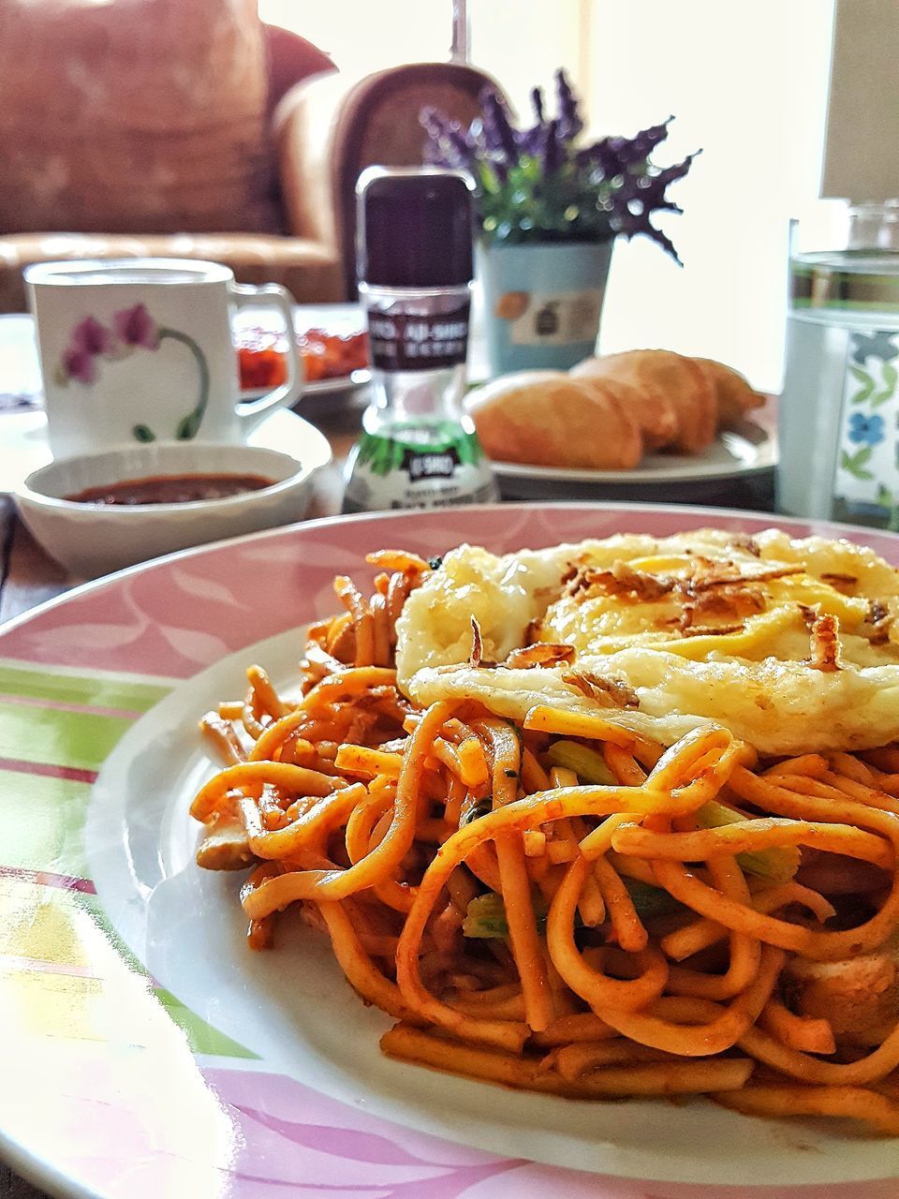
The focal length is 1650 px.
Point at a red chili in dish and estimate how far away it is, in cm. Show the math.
Location: (172, 489)
Opposite edges: (65, 496), (273, 482)
Apparent span = √((273 - 65)² + (496 - 482)²) = 208 px
True span ≈ 8.1 cm
Depth = focal length · true span / apparent span = 1650 · 8.1 / 208 = 64.3 cm
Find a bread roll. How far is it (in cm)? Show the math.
Location: (556, 421)
Opposite edges: (466, 407), (639, 435)
Apparent span = √((639 - 466)² + (435 - 407)²) = 175 px
True span ≈ 7.4 cm
Depth = focal length · true span / apparent span = 1650 · 7.4 / 175 = 69.8 cm
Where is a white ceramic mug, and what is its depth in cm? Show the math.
Location: (148, 351)
Opposite edges: (37, 342), (301, 366)
Apparent span = √((301 - 37)² + (366 - 342)²) = 265 px
True span ≈ 10.6 cm
Depth = focal length · true span / apparent span = 1650 · 10.6 / 265 = 66.0 cm
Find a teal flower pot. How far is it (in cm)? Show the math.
Location: (542, 303)
Opposite edges: (494, 375), (584, 243)
Apparent span = √((584 - 494)² + (375 - 243)²) = 160 px
True span ≈ 8.0 cm
Depth = focal length · true span / apparent span = 1650 · 8.0 / 160 = 82.5 cm
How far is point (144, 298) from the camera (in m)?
0.66
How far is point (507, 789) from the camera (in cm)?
42.4
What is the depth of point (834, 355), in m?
0.64
